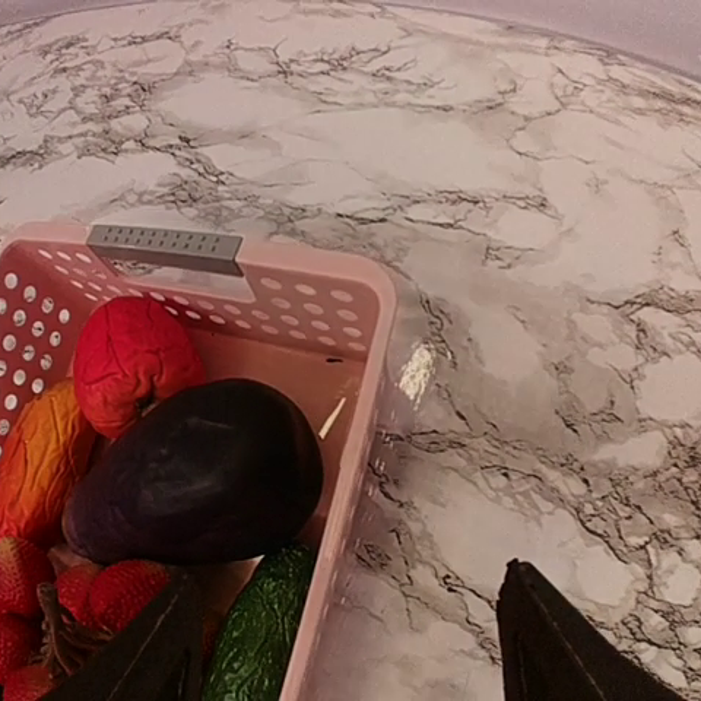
camera frame (x right, y down, z forward): where is the smooth dark eggplant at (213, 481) relative to the fingertip point, in inches?
(-1.8, -0.2, 3.0)
From the spot where the gripper fingertips meet, where is the green cucumber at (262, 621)? I want three numbers in inches, along the camera axes x right, y down, z forward.
(-1.3, 2.4, 3.5)
Where does the red food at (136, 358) lie, in inches, relative to the point between the gripper's closed fingertips? Use camera axes x right, y down, z forward.
(-3.5, -1.8, 4.5)
